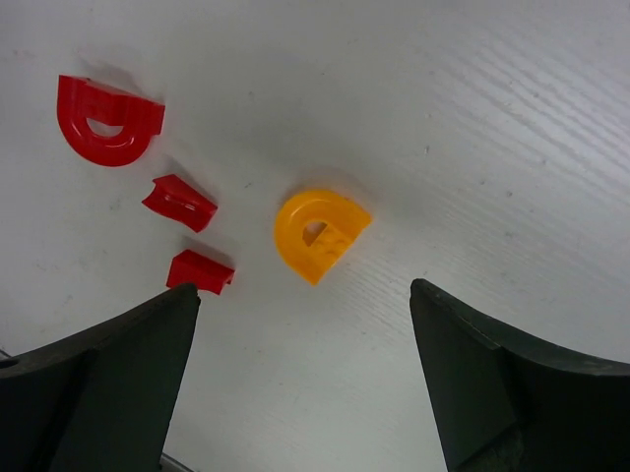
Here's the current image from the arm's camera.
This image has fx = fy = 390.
the spot at pixel (49,87) depth (from camera) ... 21.3 centimetres
camera depth of the orange half-round lego at (320,234) ... 20.1 centimetres
measured depth of the spot at pixel (497,202) ... 18.4 centimetres
the spot at pixel (342,276) depth from viewpoint ... 21.3 centimetres
the spot at pixel (497,202) / the orange half-round lego at (320,234) distance ... 8.7 centimetres
